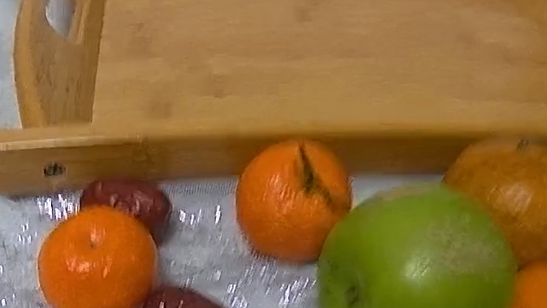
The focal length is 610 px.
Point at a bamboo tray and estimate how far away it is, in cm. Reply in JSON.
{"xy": [194, 54], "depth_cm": 29.7}
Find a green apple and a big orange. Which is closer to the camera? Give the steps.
Green apple: pixel (415, 270), depth ≈ 15.0 cm
Big orange: pixel (100, 259), depth ≈ 17.3 cm
Depths: 15.0 < 17.3
Closer to the camera: green apple
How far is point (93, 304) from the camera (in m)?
0.174
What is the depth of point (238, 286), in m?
0.197
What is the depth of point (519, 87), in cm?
29.1
